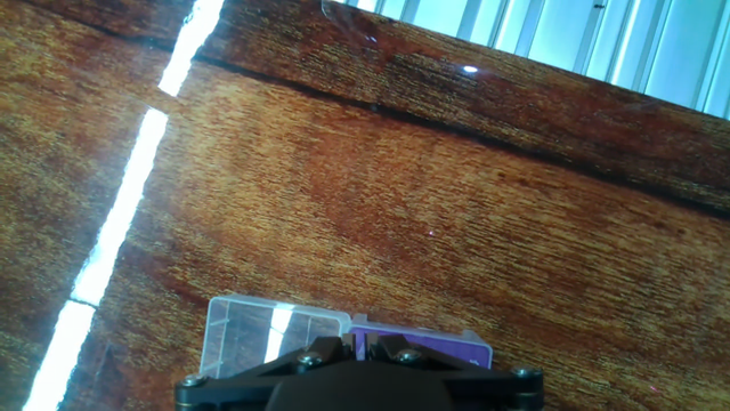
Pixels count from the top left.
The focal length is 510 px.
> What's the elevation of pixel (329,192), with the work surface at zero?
It's 0.000 m up.
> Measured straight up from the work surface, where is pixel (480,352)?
It's 0.052 m up.
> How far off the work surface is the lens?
It's 0.341 m up.
